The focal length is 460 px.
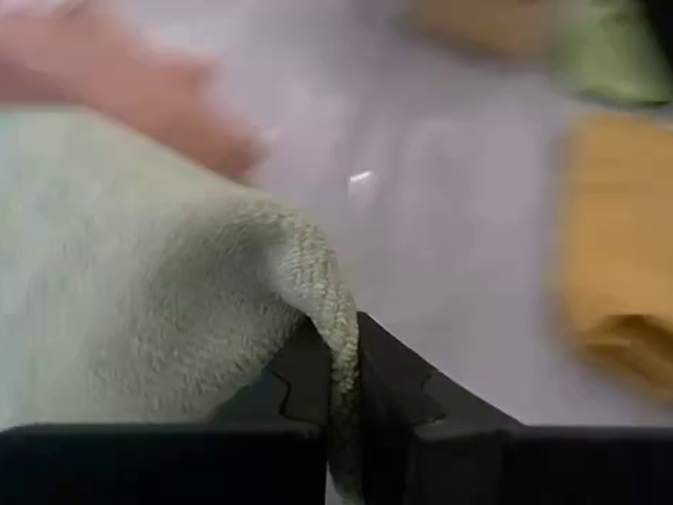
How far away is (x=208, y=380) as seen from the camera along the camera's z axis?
9.4 centimetres

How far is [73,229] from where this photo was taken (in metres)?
0.11

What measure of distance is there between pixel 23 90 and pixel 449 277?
9.15 inches

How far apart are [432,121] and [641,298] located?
188mm

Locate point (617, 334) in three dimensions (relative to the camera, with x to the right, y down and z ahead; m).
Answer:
(0.138, 0.041, 0.235)

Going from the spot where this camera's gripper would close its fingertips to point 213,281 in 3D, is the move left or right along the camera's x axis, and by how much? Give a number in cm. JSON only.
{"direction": "left", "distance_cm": 2.7}

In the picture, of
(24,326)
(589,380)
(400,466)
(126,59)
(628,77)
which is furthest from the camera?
(628,77)

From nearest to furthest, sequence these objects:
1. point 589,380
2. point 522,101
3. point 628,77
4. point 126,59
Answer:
point 126,59
point 589,380
point 522,101
point 628,77

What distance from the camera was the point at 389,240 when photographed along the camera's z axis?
0.27 meters

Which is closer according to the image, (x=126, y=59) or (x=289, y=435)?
(x=289, y=435)

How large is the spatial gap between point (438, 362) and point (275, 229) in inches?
6.57

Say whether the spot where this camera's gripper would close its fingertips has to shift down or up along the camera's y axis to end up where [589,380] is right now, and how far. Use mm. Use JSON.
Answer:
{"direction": "down", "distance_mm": 49}

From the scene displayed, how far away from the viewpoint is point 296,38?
37.9 centimetres

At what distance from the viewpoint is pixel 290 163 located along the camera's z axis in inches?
11.42

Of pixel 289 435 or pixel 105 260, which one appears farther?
pixel 105 260

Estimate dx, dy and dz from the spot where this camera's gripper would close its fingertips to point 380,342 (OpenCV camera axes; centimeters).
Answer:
(0.8, -0.3, -2.2)

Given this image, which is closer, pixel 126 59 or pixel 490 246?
pixel 126 59

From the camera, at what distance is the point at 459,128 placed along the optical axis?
0.36 meters

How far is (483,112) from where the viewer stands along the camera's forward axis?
0.39 meters

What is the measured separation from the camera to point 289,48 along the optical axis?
368 mm

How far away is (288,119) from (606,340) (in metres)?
0.23

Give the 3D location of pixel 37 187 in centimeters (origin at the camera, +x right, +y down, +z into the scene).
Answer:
(-8.4, -1.8, 12.1)

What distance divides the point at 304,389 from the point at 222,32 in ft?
1.18

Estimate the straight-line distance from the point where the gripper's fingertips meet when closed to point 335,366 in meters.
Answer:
0.03

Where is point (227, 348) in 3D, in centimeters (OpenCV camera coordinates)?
(-2.3, 2.0, 9.5)

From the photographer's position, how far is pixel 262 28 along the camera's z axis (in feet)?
1.23

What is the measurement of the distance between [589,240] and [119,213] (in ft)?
0.94
